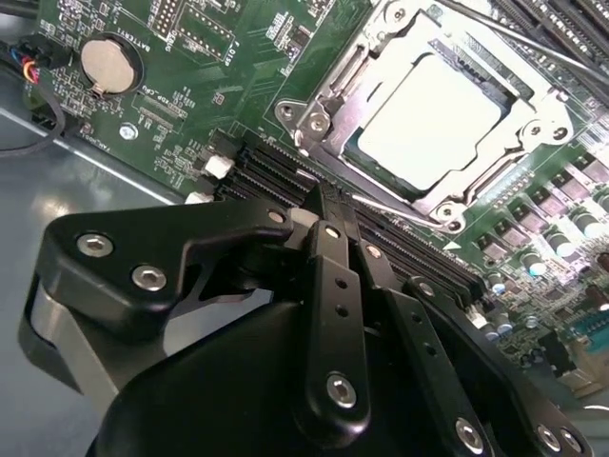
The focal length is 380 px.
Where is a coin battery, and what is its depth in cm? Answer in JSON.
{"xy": [109, 60], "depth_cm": 14.0}
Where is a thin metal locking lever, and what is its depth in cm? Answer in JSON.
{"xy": [399, 211], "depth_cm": 17.4}
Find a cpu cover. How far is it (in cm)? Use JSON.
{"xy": [328, 91], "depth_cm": 14.1}
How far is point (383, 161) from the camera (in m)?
0.15
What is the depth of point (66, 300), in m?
0.07
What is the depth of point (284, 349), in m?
0.07
